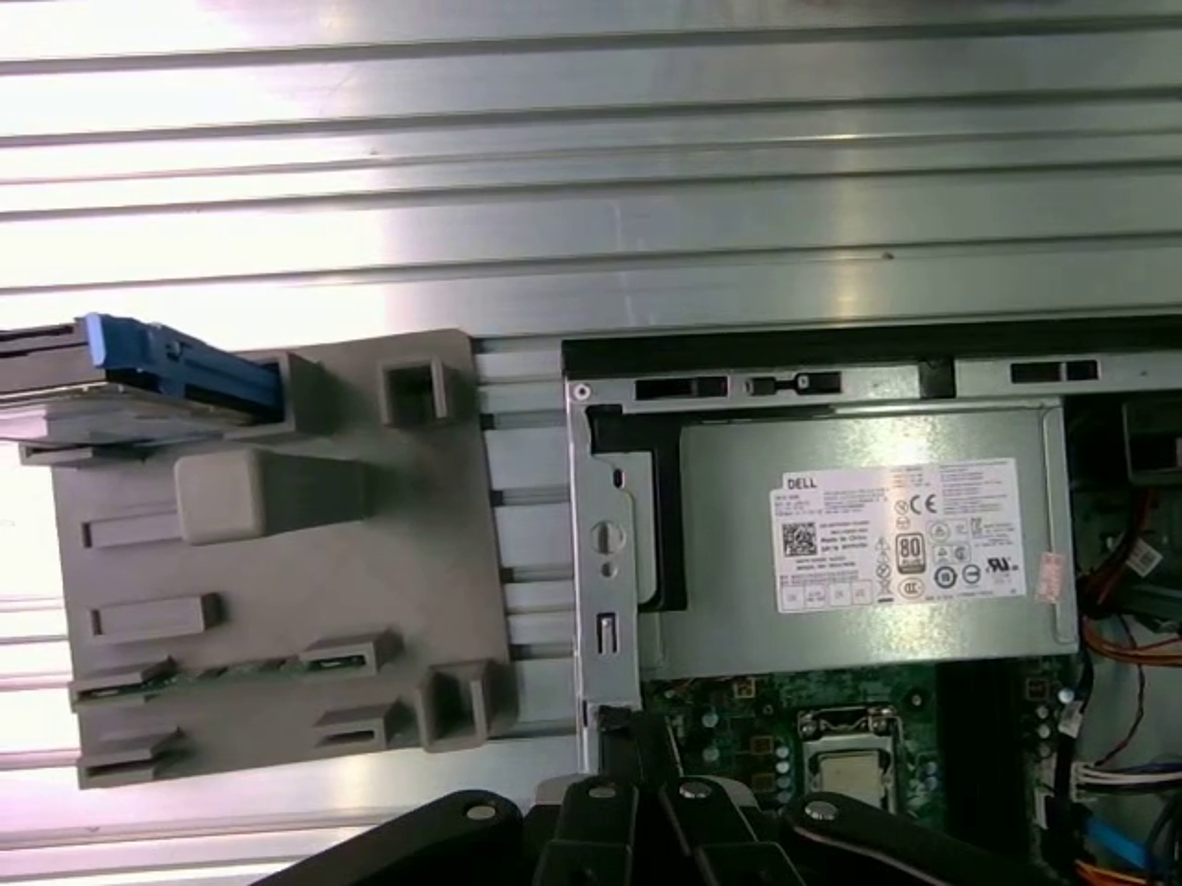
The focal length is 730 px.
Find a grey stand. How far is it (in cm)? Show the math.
Pixel: (279, 591)
Edges: (64, 581), (495, 534)
Span in pixels = sqrt((495 - 64)^2 + (581 - 534)^2) = 434 px
Physical span ≈ 21.8 cm
Depth = focal length * physical span / span in pixels = 730 * 21.8 / 434 = 36.7 cm
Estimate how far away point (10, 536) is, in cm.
37.0
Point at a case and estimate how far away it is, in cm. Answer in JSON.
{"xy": [610, 536], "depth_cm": 20.6}
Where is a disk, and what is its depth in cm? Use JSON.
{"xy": [168, 360], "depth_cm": 24.2}
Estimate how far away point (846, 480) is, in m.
0.221
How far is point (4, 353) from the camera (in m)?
0.220
